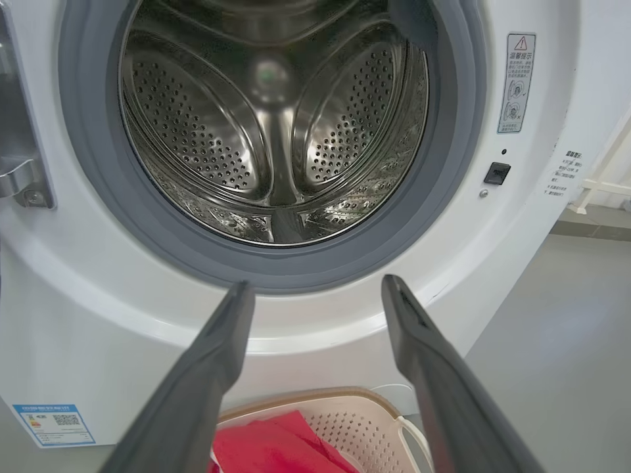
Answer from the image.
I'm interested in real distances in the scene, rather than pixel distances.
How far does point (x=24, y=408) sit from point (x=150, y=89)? I'd say 467 mm.
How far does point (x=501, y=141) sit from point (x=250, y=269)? I'd say 276 mm.
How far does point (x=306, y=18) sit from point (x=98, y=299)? I'd say 465 mm.
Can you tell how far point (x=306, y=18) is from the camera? It's about 470 mm away.
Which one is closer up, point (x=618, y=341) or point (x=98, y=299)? It looks like point (x=98, y=299) is nearer.
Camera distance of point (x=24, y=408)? Roughly 361 mm.
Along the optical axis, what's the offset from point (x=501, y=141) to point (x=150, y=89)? Around 226 mm, I think.
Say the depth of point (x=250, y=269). Somewhere near 338 mm.
